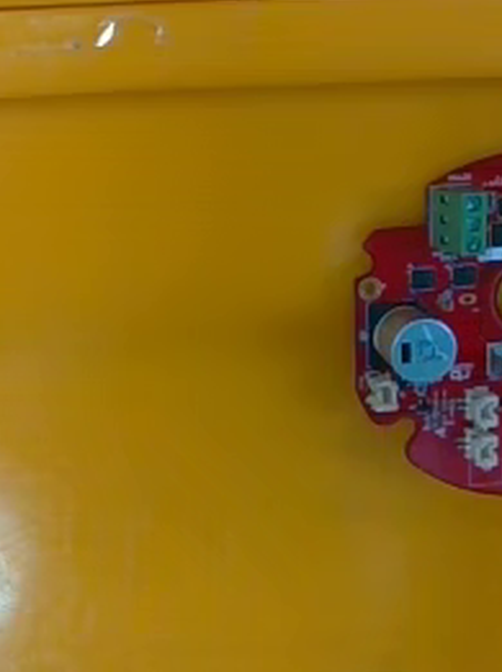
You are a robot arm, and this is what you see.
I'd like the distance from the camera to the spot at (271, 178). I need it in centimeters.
25.2 cm
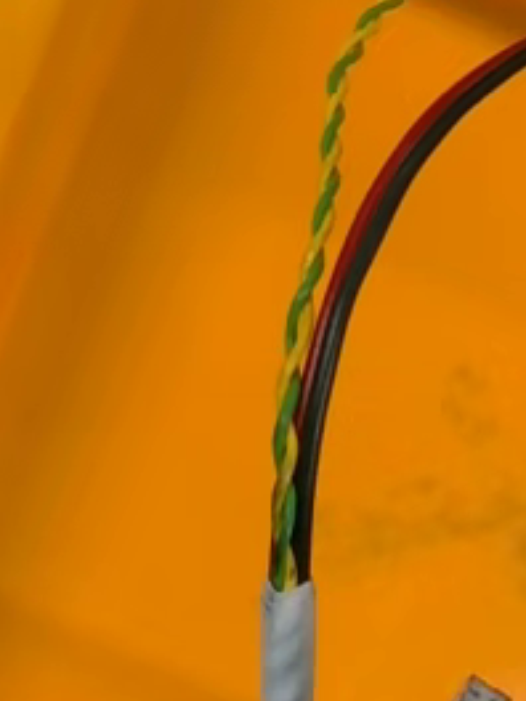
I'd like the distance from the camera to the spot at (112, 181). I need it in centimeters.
29.1 cm
